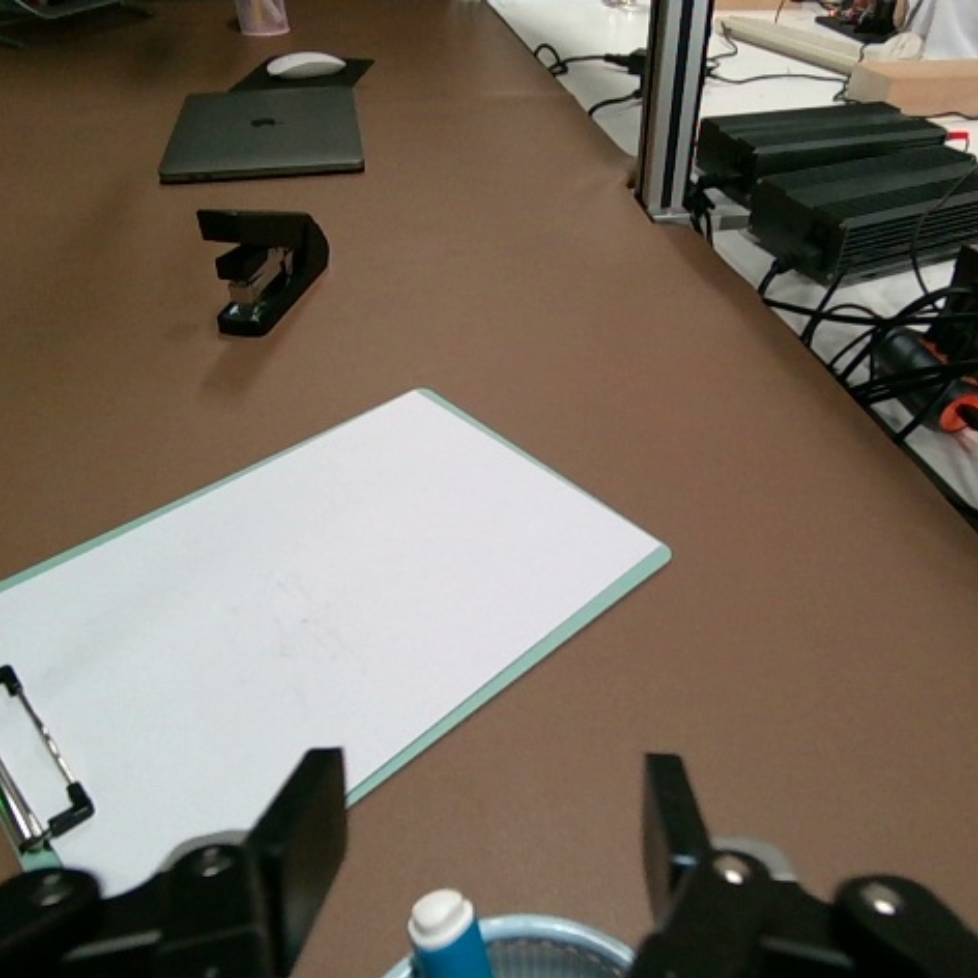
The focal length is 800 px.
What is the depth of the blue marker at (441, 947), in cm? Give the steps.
Real size ≈ 1.4 cm
Edge pixels: (416, 955), (482, 937)
Size in pixels = sqrt((482 - 416)^2 + (955 - 937)^2) = 68 px
Depth = focal length * real size / size in pixels = 800 * 1.4 / 68 = 16.5 cm
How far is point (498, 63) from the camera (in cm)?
125.2
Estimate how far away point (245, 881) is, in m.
0.111
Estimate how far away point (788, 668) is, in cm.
37.6
